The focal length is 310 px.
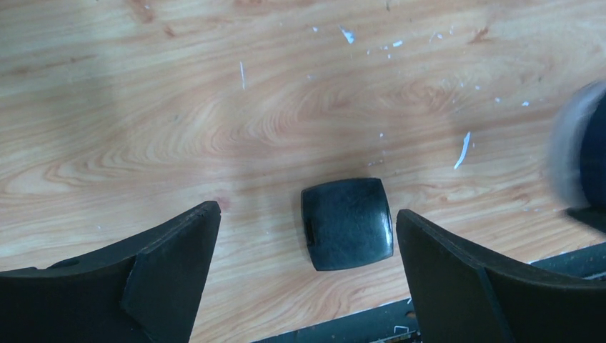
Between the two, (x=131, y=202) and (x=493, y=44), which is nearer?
(x=131, y=202)

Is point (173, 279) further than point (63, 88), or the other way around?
point (63, 88)

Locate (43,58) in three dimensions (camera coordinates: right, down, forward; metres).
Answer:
(-0.204, -0.089, 0.235)

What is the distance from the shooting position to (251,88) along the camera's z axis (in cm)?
24.8

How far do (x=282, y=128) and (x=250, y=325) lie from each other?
0.528ft

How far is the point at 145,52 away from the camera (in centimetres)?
24.1

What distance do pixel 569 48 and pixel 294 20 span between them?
0.24 meters

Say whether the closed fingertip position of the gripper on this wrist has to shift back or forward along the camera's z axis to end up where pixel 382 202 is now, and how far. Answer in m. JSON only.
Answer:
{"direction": "forward", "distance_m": 0.086}

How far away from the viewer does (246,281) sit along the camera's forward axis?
0.25 meters

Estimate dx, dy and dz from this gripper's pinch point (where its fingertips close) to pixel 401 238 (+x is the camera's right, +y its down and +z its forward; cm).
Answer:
(4.3, 1.1, -0.8)

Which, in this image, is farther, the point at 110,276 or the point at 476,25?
the point at 476,25

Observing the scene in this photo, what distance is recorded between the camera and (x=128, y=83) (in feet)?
0.79

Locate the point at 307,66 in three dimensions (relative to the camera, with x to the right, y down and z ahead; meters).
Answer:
(-0.001, -0.088, 0.252)

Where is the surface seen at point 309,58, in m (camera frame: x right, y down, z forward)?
(0.001, -0.095, 0.252)

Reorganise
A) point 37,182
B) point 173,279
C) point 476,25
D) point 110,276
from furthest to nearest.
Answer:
1. point 476,25
2. point 37,182
3. point 173,279
4. point 110,276

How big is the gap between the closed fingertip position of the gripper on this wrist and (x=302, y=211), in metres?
0.09

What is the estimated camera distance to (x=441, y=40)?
0.858 ft

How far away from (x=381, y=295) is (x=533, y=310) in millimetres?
211

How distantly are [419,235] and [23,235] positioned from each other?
0.29 metres

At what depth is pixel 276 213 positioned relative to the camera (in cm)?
24.9

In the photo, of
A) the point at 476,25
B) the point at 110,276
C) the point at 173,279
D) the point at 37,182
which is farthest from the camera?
the point at 476,25

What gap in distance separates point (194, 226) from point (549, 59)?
0.32 m

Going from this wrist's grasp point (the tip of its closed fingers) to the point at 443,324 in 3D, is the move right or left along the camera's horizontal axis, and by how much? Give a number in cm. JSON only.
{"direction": "right", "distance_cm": 4.3}

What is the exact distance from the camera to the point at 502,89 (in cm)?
26.6

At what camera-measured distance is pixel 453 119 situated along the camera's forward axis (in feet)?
0.86

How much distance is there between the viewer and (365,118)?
0.26 meters
